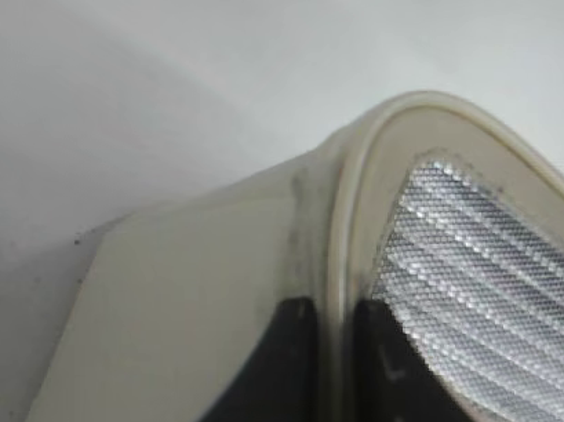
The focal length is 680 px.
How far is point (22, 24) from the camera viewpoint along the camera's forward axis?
0.241 metres

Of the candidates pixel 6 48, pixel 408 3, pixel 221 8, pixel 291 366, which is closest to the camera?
pixel 291 366

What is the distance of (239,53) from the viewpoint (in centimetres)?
28.5

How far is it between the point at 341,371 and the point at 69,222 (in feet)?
0.523

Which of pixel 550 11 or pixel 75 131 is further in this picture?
pixel 550 11

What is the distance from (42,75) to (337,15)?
0.456 feet

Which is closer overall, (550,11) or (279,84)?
(279,84)

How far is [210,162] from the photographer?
272mm

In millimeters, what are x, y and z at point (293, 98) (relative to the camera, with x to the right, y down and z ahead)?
(5, -50, 296)

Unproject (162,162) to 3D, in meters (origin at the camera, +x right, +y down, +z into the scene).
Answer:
(-0.046, -0.019, 0.262)

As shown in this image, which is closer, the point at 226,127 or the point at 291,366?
the point at 291,366

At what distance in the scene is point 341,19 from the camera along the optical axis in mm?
316

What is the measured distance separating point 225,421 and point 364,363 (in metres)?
0.023

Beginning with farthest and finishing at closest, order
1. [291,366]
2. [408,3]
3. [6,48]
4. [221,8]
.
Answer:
[408,3], [221,8], [6,48], [291,366]

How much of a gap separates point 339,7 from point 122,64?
0.113 m

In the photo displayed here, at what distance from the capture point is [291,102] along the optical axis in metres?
0.296

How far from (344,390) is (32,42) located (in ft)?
0.619

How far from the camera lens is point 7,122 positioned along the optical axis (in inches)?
9.26

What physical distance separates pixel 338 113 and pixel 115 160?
10.7 centimetres

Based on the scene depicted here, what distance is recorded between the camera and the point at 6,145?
23.4cm

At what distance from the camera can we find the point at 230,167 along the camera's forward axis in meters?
0.277

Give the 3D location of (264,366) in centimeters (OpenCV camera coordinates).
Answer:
(-0.2, 2.1, 9.4)

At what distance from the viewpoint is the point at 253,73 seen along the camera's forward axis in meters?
0.287
